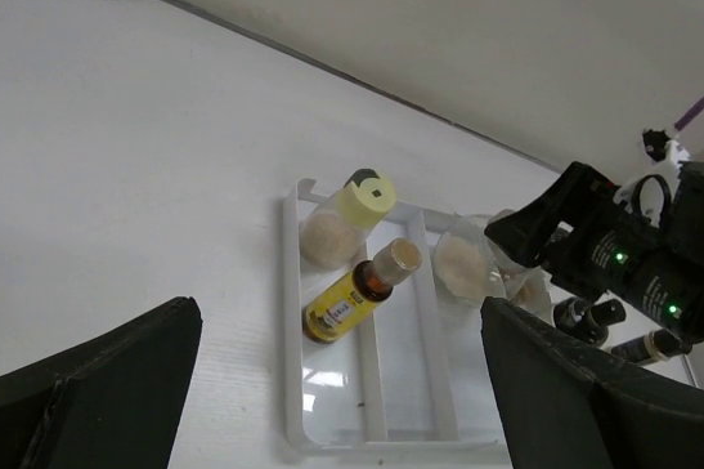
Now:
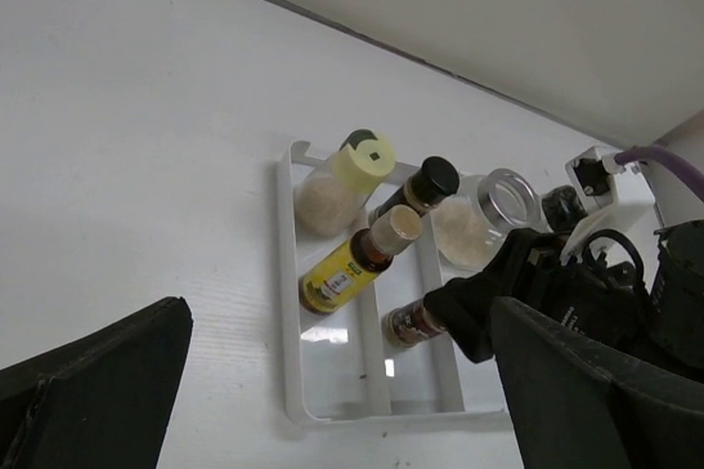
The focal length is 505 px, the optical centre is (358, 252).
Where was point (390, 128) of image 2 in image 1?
[391, 169]
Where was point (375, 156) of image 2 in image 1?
[377, 193]
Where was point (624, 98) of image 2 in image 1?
[614, 148]
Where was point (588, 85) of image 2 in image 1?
[579, 135]
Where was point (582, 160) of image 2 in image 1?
moved
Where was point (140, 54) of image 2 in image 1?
[161, 96]
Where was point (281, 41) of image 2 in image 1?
[291, 88]
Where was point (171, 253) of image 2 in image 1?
[182, 279]
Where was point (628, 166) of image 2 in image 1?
moved
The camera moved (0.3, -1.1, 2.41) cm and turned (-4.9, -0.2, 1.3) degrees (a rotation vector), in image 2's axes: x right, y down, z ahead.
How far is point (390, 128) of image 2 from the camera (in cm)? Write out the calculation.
Same point in image 1: (391, 169)
Lens distortion: small
With the camera's turn undone = (391, 169) rotated by (4.9, 0.2, -1.3) degrees = (391, 123)
Shift in y = 123 − 128 = -5 px, too small to triangulate
Estimated depth ≈ 60.8 cm
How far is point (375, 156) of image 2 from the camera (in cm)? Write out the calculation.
Same point in image 1: (377, 193)
Lens distortion: small
With the camera's turn undone = (377, 193) rotated by (4.9, 0.2, -1.3) degrees = (377, 148)
Shift in y = 148 − 156 = -8 px, too small to triangulate
Estimated depth ≈ 42.1 cm
